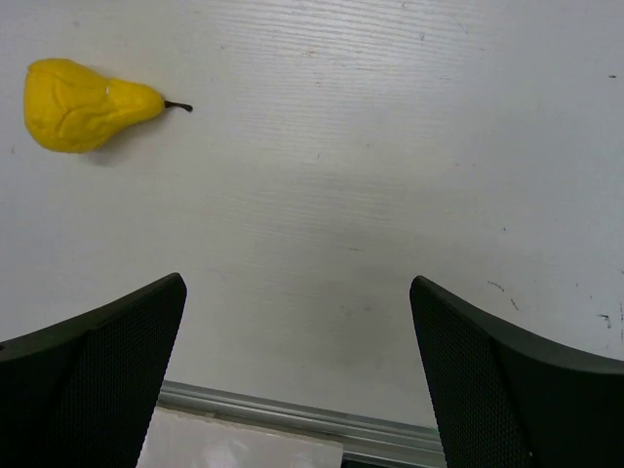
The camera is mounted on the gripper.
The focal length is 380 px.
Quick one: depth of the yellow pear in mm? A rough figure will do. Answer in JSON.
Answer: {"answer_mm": 251}
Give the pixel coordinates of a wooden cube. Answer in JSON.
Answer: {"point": null}
